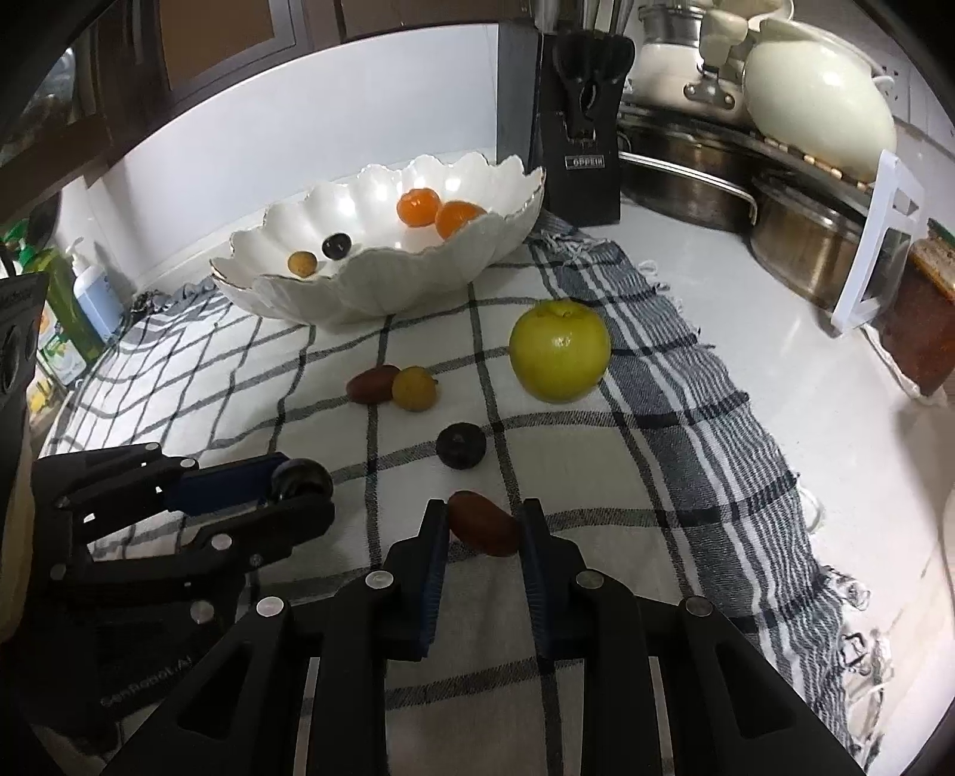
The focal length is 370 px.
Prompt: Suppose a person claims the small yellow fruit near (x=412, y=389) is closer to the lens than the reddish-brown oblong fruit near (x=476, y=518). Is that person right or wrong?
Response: wrong

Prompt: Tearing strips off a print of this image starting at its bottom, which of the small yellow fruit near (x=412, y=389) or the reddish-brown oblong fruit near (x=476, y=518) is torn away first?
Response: the reddish-brown oblong fruit

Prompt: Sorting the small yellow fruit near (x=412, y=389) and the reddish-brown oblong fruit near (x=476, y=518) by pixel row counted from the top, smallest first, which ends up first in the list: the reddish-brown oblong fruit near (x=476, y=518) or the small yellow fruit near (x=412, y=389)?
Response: the small yellow fruit

